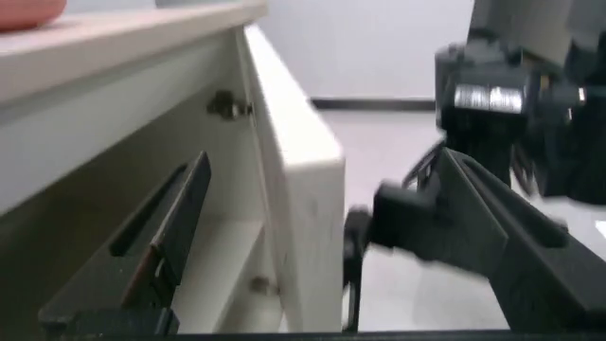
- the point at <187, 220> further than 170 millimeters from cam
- no
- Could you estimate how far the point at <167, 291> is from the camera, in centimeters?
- Approximately 8.4 centimeters.
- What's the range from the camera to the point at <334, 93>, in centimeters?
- It's roughly 164.0 centimeters from the lens.
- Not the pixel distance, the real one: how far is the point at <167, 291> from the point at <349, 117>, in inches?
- Looks like 60.8 inches.
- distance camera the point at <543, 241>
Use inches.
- About 3.1 inches.
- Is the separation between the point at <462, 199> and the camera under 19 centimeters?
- yes
